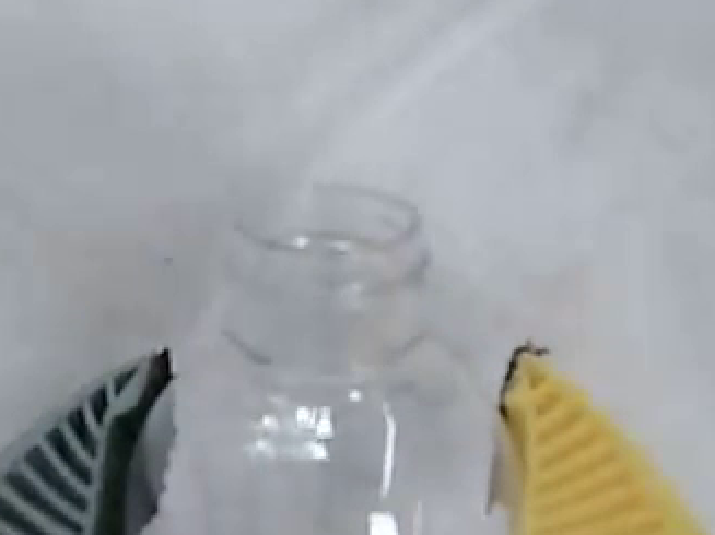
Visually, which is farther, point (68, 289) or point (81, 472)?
point (68, 289)

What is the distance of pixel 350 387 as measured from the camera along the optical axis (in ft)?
0.429

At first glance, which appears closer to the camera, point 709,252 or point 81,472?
point 81,472

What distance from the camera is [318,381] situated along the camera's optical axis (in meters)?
0.130

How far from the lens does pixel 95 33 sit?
0.127m

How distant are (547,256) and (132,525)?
0.220ft

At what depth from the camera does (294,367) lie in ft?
0.428

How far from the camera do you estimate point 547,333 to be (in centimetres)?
14.0

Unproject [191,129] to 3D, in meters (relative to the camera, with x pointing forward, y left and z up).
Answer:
(0.131, 0.022, 0.019)

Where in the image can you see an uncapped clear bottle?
[309,516]

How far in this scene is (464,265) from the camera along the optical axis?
137 millimetres

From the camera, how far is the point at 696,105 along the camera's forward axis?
133 millimetres

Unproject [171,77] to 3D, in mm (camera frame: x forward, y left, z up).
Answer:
(129, 25, 25)

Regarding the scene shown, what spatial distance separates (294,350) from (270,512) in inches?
0.86

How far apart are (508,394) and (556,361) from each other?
0.078 feet

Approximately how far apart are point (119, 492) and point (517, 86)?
72 mm

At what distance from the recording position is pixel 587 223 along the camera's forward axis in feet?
0.448
